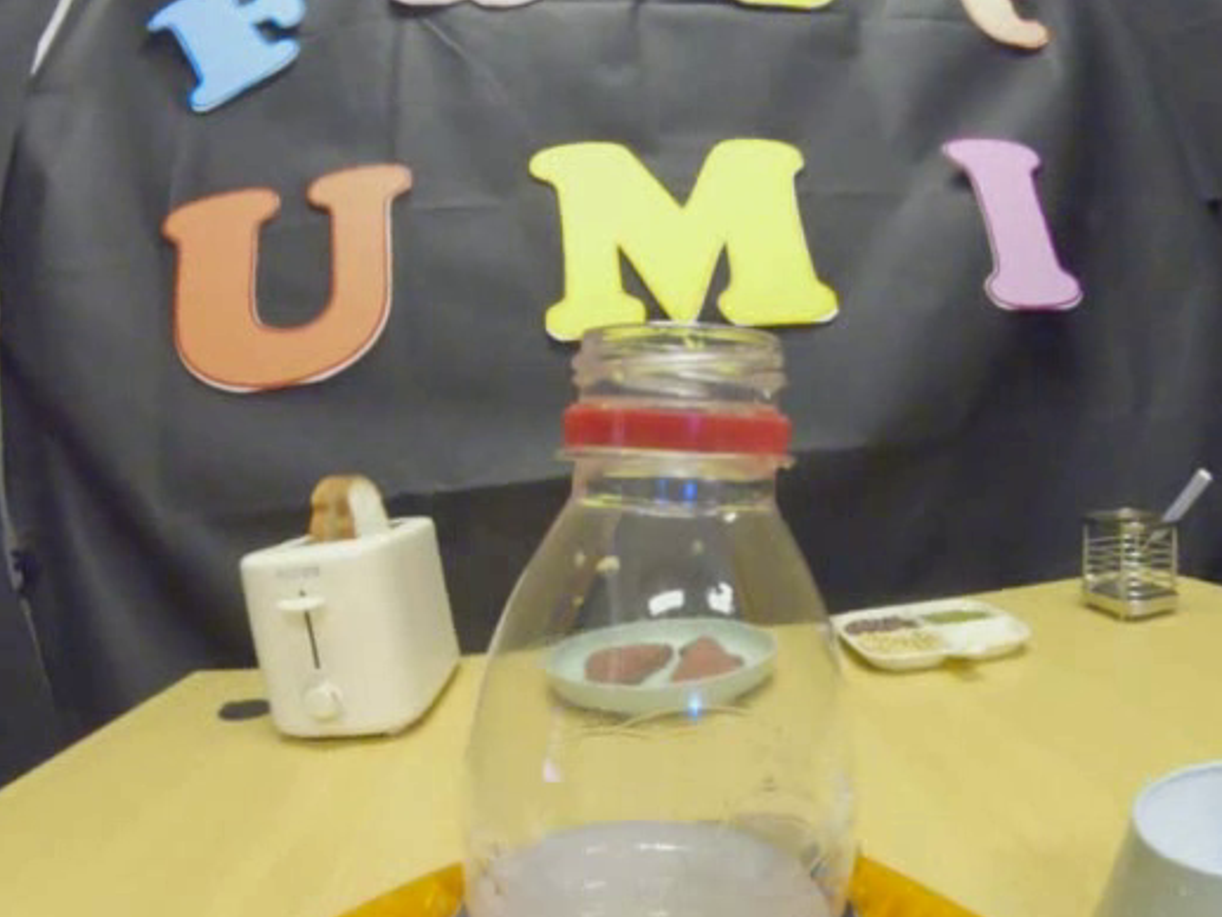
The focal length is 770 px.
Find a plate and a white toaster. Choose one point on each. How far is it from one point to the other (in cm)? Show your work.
Plate: at (627, 698), depth ≈ 9.5 cm
White toaster: at (343, 599), depth ≈ 52.8 cm
Difference across the image ≈ 21.4 cm
Depth difference = 52.8 − 9.5 = 43.3 cm
Distance = √(difference across the image² + depth difference²) = √(21.4² + 43.3²) = 48.3 cm
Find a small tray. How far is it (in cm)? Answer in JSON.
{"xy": [920, 634], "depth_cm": 63.1}
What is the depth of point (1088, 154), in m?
0.870
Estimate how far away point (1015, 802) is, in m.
0.323
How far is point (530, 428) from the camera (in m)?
0.814
